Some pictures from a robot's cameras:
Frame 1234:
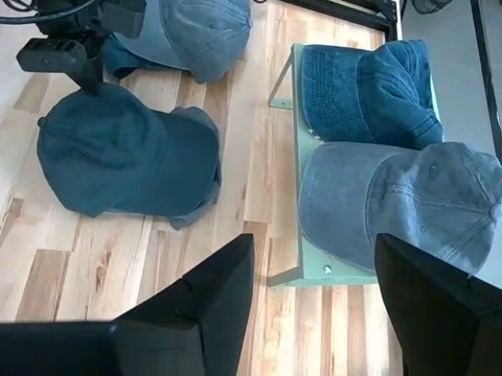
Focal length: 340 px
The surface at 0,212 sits 474 millimetres from the camera.
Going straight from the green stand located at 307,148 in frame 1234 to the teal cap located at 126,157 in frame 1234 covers 233 millimetres.
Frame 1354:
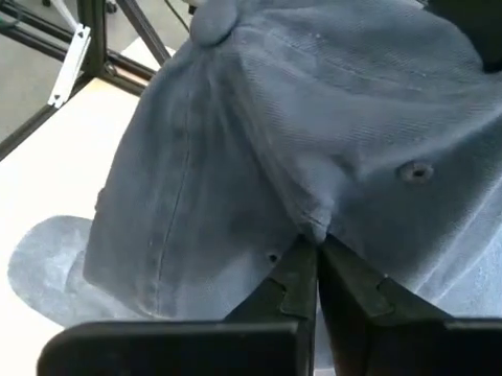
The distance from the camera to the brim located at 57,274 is 463 millimetres.
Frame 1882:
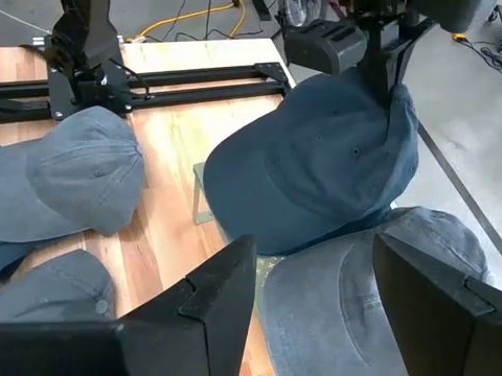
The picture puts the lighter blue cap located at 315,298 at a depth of 314 millimetres.
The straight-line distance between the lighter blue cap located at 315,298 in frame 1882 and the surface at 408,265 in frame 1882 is 253 millimetres.
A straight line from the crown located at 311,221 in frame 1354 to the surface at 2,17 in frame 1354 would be 870 millimetres long.
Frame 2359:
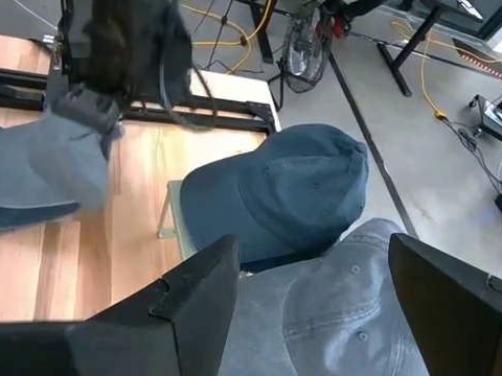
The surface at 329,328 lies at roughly 295 millimetres from the camera.
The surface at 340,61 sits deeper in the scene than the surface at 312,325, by 2632 millimetres.
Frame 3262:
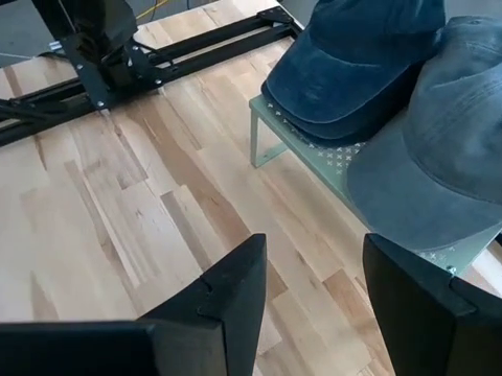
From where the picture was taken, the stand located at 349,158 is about 400 millimetres away.
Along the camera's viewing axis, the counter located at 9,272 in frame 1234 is 454 millimetres out.
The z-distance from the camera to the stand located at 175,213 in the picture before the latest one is 435 millimetres.
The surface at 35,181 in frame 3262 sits 572 millimetres from the camera.
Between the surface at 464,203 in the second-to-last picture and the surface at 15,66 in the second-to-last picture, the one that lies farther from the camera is the surface at 464,203 in the second-to-last picture.
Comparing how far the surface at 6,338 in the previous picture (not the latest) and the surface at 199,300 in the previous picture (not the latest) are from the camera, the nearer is the surface at 6,338 in the previous picture (not the latest).
